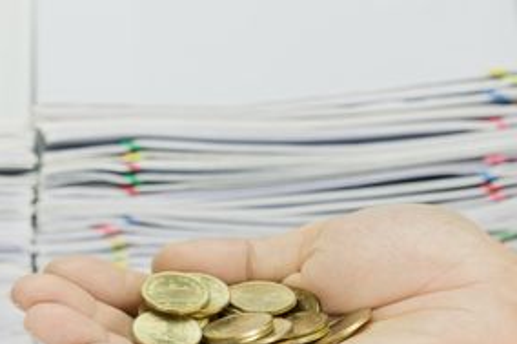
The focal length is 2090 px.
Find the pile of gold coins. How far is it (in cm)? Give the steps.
Location: (233, 319)
Edges: (137, 315), (364, 324)
Size in pixels = √((364 - 137)² + (324 - 315)²) = 227 px
Real size ≈ 7.6 cm
Depth = focal length · real size / size in pixels = 2090 · 7.6 / 227 = 70.0 cm
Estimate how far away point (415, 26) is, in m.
0.775
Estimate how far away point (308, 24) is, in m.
0.782
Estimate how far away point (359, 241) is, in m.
0.720
